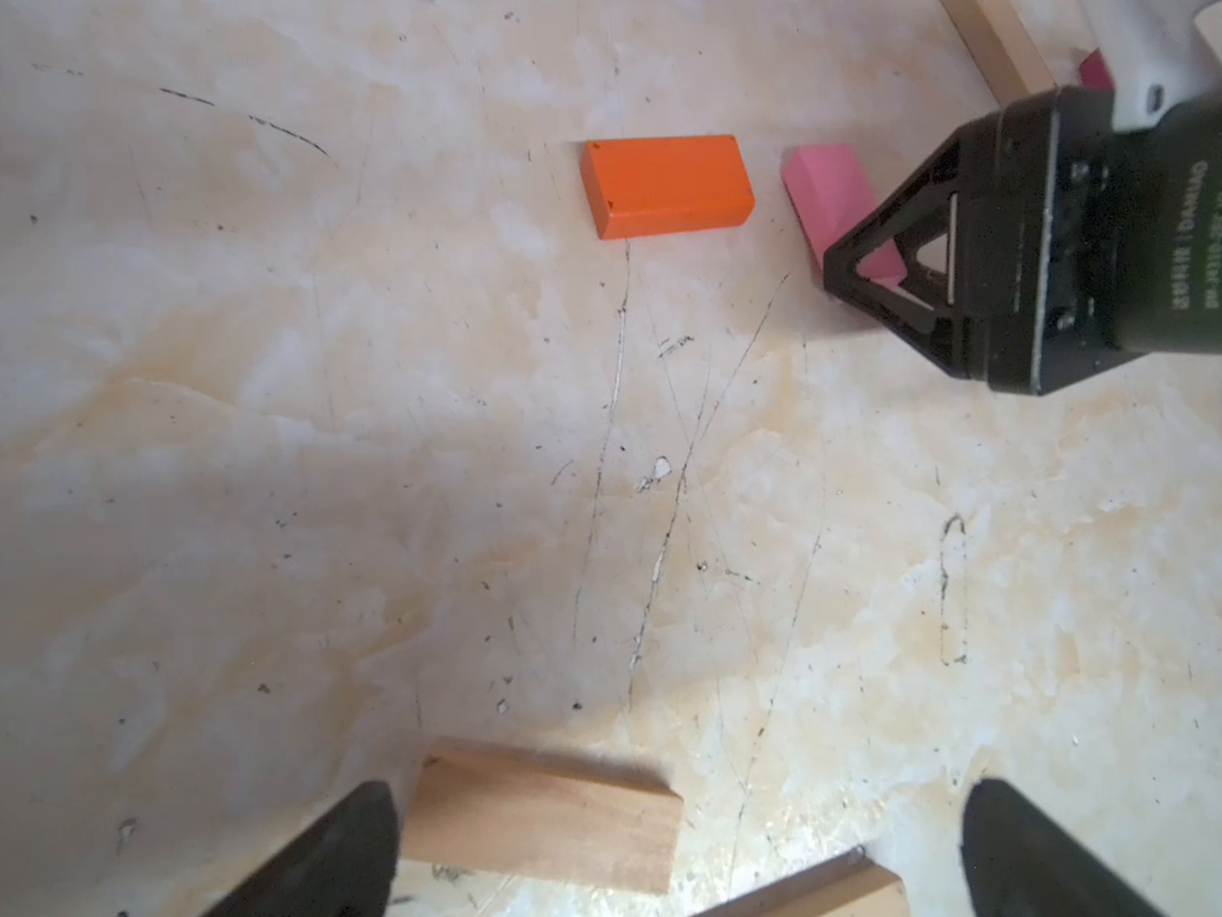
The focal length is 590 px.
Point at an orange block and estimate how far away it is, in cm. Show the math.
Pixel: (660, 183)
Edges: (586, 191), (746, 174)
Apparent size = sqrt((746 - 586)^2 + (191 - 174)^2) = 161 px
Real size ≈ 6.2 cm
Distance = focal length * real size / apparent size = 590 * 6.2 / 161 = 22.7 cm
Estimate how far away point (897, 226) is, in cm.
19.1
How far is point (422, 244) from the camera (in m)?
0.196
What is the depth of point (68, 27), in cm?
17.4
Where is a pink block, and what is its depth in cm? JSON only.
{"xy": [828, 188], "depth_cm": 23.6}
